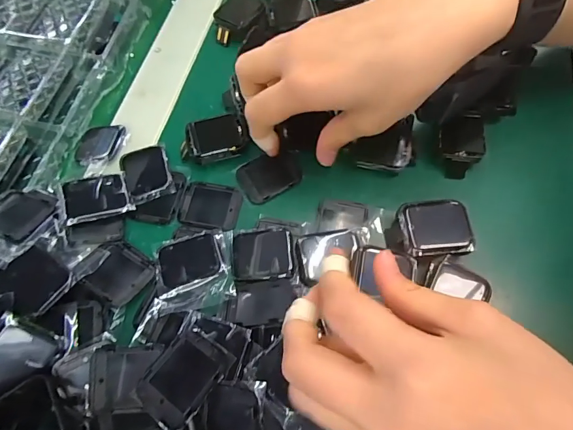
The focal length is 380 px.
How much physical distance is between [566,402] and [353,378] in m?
0.07

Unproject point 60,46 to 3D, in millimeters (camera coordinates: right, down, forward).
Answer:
(-180, -134, 305)

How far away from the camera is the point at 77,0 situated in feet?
1.06

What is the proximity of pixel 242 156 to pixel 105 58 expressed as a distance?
143 millimetres

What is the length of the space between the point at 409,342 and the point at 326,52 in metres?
0.14

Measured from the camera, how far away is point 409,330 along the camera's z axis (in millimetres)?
139

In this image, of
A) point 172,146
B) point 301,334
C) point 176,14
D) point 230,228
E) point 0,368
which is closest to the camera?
point 301,334

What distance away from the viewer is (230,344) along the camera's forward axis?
20.2cm

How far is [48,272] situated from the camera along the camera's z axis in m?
0.22

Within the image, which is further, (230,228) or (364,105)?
(230,228)

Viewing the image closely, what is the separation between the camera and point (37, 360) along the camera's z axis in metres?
0.20

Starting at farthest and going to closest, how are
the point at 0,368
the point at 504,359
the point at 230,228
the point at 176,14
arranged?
the point at 176,14 → the point at 230,228 → the point at 0,368 → the point at 504,359

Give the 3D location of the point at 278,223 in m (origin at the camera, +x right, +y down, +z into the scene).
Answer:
(-0.006, 0.006, 0.250)

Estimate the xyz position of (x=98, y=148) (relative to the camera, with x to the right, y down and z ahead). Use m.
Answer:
(-0.139, -0.049, 0.282)

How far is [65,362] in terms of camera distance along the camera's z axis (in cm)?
20.1

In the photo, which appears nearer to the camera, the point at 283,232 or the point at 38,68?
the point at 283,232

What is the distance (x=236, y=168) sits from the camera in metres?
0.27

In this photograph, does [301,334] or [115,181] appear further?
[115,181]

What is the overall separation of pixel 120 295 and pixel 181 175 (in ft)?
0.30

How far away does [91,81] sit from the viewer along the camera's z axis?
11.84 inches

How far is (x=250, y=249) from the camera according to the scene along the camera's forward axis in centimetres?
24.1

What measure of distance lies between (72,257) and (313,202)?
155mm

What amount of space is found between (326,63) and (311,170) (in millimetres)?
87
